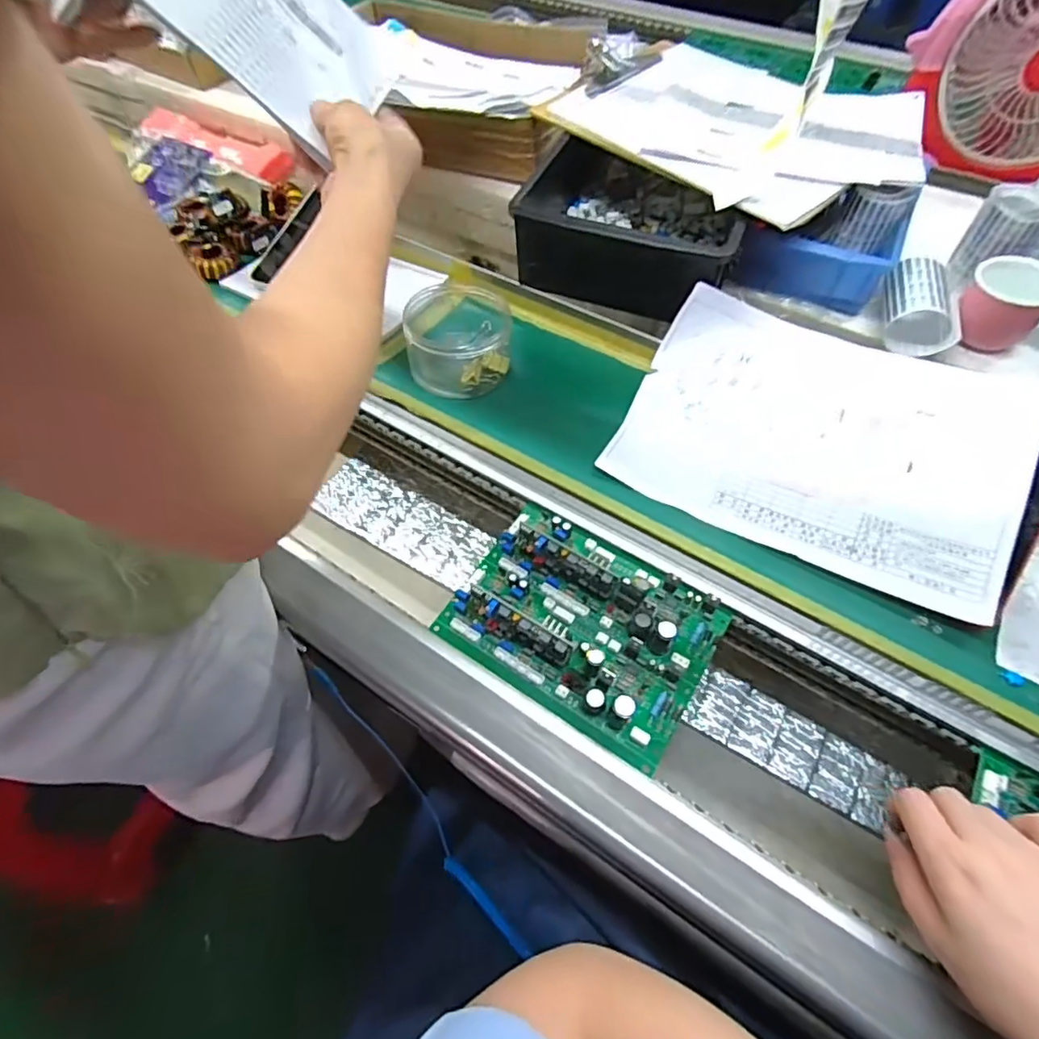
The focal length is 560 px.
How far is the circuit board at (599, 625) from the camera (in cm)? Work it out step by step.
Edge pixels: (482, 559), (693, 697)
True size ≈ 17.7 cm
Size in pixels = sqrt((693 - 482)^2 + (697 - 559)^2) = 252 px
Depth = focal length * true size / size in pixels = 560 * 17.7 / 252 = 39.3 cm
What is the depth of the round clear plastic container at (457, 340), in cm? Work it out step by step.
Edge pixels: (457, 283), (457, 400)
True size ≈ 10.8 cm
Size in pixels = 400 - 283 = 117 px
Depth = focal length * true size / size in pixels = 560 * 10.8 / 117 = 51.7 cm
